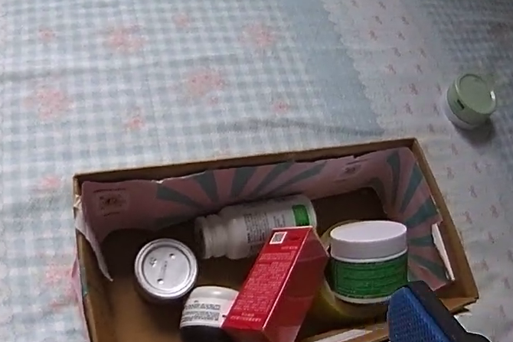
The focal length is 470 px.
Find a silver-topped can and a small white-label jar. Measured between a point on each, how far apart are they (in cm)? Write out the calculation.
Silver-topped can: at (166, 270), depth ≈ 38.5 cm
Small white-label jar: at (207, 314), depth ≈ 35.9 cm
Gap in the image plane ≈ 4.5 cm
Depth gap = 38.5 - 35.9 = 2.6 cm
Total distance = √(gap in the image plane² + depth gap²) = √(4.5² + 2.6²) = 5.2 cm
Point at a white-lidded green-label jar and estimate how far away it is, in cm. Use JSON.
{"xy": [369, 262], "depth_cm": 35.9}
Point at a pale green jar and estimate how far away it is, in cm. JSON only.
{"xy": [471, 99], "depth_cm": 53.3}
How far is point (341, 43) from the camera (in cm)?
59.3
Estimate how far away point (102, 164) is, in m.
0.469
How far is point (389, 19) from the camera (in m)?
0.631
